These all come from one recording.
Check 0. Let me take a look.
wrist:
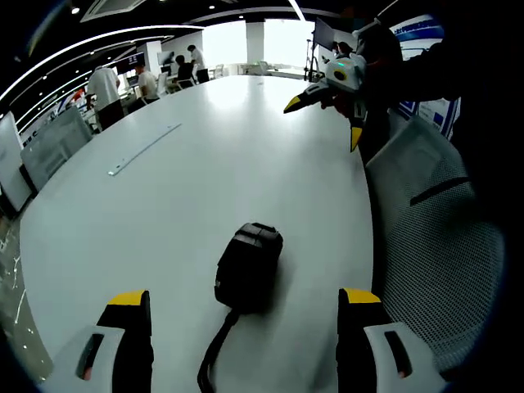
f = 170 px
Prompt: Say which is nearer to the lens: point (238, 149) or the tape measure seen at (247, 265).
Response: the tape measure seen at (247, 265)

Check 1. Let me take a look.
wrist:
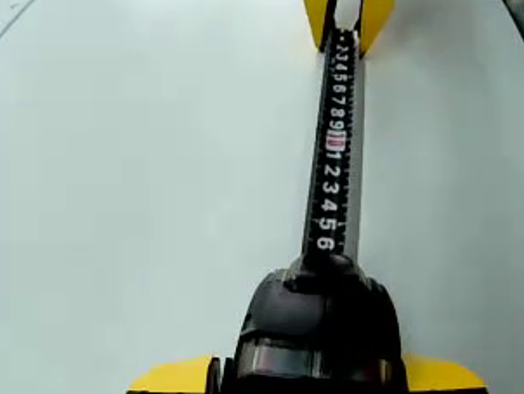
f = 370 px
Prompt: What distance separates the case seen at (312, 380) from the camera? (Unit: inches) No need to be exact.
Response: roughly 3 inches

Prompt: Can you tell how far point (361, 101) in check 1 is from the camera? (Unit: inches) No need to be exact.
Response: roughly 9 inches

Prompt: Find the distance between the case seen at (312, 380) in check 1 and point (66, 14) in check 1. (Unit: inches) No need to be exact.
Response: roughly 16 inches

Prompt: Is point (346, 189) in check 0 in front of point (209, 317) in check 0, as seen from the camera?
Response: no

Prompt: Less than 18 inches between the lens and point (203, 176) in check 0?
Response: yes

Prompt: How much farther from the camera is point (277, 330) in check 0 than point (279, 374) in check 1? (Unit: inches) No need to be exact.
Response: 3 inches

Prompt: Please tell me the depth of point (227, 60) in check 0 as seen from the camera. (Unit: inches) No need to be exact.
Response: roughly 153 inches

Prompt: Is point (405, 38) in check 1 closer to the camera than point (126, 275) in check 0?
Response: no

